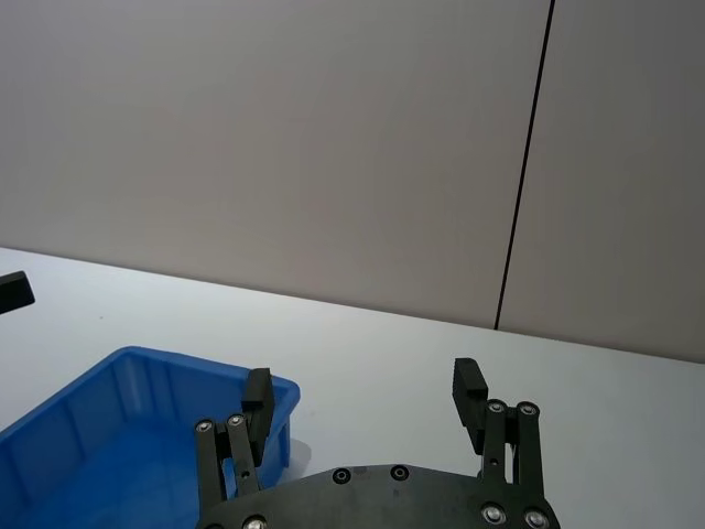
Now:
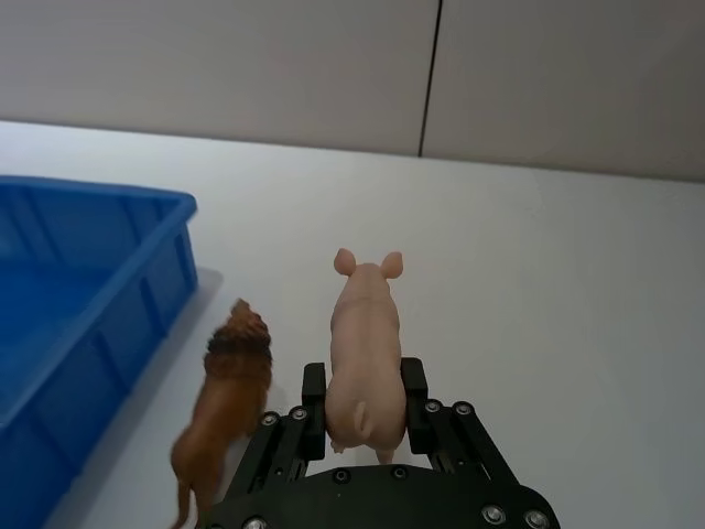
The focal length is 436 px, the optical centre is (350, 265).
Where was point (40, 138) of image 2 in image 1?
[168, 291]
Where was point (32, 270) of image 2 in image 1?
[155, 428]
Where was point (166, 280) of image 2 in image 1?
[269, 462]
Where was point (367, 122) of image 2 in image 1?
[447, 295]
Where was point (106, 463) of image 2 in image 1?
out of view
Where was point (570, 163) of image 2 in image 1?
[651, 346]
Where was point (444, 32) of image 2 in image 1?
[520, 228]
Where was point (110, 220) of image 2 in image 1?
[226, 395]
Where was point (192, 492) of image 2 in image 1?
out of view
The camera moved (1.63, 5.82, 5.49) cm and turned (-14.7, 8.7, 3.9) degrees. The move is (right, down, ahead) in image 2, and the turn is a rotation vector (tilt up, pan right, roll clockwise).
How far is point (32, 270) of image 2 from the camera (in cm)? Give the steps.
In image 1: (155, 428)
Lens distortion: small
Without the rotation = (155, 428) rotated by (14.7, -8.7, -3.9) degrees = (94, 332)
Disparity in x = 94 - 32 = 62 px
Pixels from centre = 94 - 350 = -256 px
Depth = (focal length × move right - pixels from centre × move ahead) / disparity = (436 × 1.63 - (-256) × 5.49) / 62 = (710.68 - (-1405.44)) / 62 = 2116.12 / 62 = 34.1 cm
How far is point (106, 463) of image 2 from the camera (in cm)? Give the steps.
In image 1: out of view, so can't triangulate
Depth ≈ 22.4 cm
